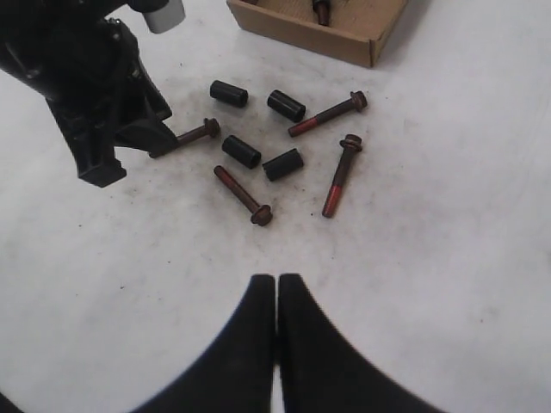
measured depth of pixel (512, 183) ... 33.8 cm.
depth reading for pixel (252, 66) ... 43.1 cm.
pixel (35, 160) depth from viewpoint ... 44.8 cm.
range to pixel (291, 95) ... 40.9 cm.
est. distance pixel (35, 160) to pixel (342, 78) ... 32.8 cm.
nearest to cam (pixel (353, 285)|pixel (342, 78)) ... Pixel (353, 285).
